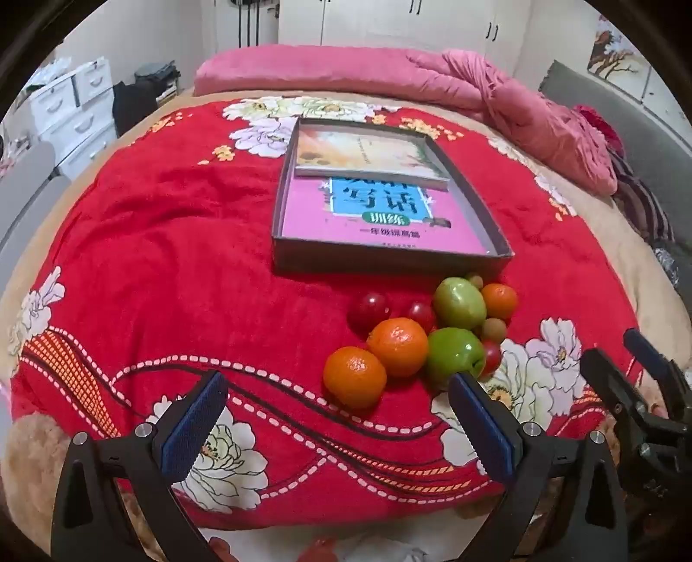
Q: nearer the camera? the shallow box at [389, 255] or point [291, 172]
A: shallow box at [389, 255]
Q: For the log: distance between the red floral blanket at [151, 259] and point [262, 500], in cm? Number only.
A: 22.5
